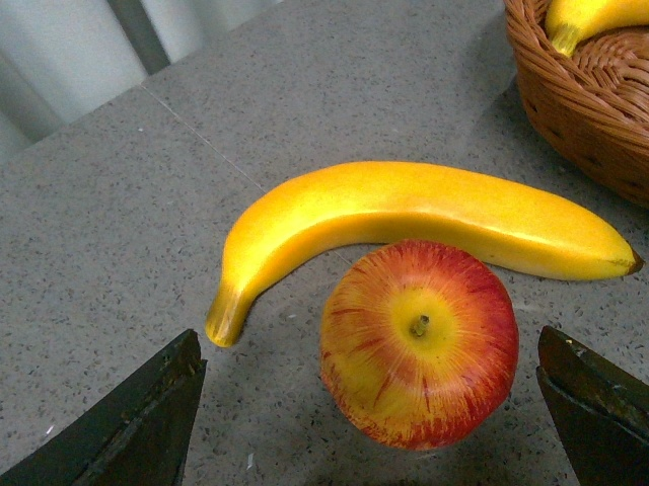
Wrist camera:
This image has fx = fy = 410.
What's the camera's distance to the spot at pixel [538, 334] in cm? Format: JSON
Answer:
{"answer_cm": 18.3}
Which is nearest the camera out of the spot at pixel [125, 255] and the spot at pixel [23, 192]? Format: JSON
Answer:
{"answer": "spot at pixel [125, 255]"}
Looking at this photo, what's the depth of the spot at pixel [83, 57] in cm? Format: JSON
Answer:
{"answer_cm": 29.3}
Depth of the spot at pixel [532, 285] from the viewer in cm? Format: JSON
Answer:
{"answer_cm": 19.5}
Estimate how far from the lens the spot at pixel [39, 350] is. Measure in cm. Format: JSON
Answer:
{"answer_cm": 20.4}
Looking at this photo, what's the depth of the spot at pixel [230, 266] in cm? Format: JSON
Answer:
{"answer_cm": 19.0}
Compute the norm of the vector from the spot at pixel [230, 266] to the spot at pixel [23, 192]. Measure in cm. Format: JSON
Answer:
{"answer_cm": 18.1}
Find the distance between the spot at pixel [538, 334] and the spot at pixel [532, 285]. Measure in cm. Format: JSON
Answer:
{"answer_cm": 2.5}
